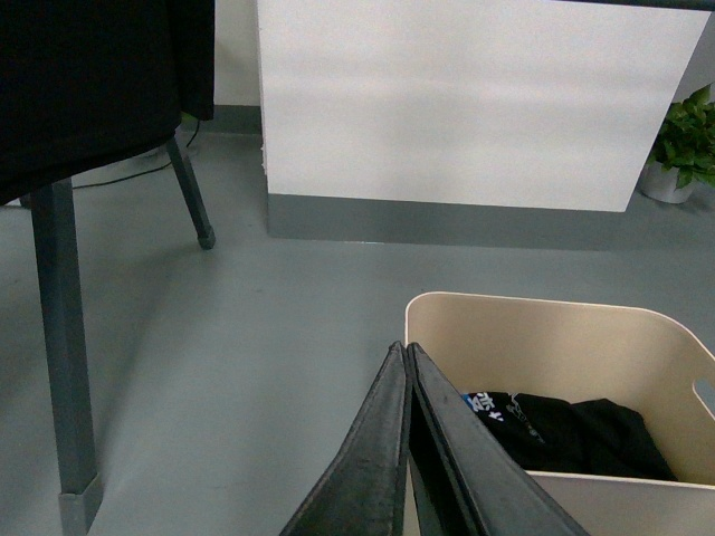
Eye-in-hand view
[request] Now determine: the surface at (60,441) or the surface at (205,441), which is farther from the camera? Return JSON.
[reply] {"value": "surface at (205,441)"}
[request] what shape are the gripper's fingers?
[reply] they're long wedges that taper to a narrow tip.
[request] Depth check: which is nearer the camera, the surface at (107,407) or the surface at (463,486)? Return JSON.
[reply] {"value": "surface at (463,486)"}
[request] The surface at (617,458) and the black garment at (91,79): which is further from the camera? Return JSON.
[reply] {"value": "surface at (617,458)"}
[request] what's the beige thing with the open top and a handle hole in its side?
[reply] a laundry basket or bin
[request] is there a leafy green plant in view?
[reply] yes, on the right
